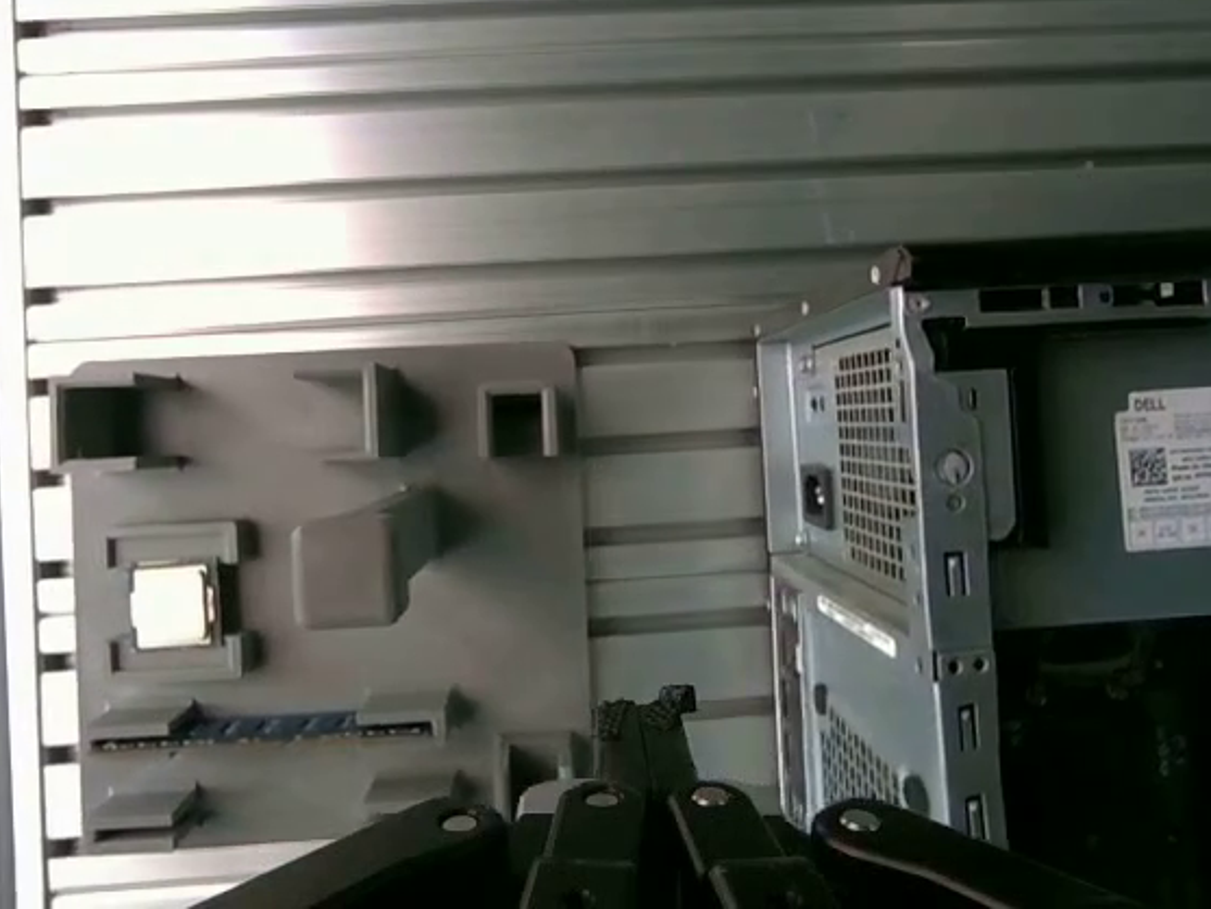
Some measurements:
- Before I do anything, I need to know how wide the small square silver-topped cpu is.
- 0.034m
- i need the depth for the small square silver-topped cpu
- 0.355m
